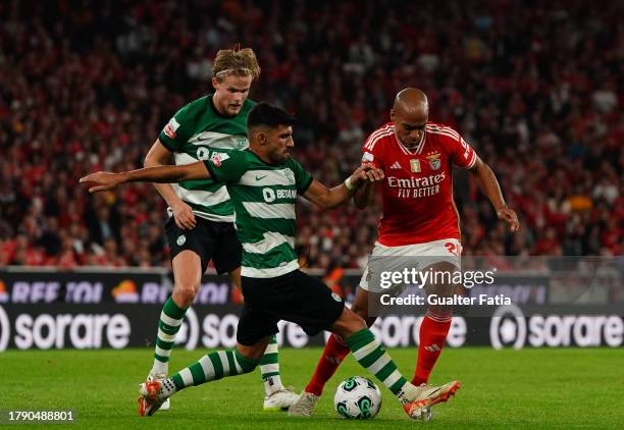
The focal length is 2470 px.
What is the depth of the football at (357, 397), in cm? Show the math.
Edges: (333, 397), (382, 397)
Actual size ≈ 30.7 cm
Apparent size = 382 − 333 = 49 px
Depth = focal length × actual size / apparent size = 2470 × 30.7 / 49 = 1547.5 cm
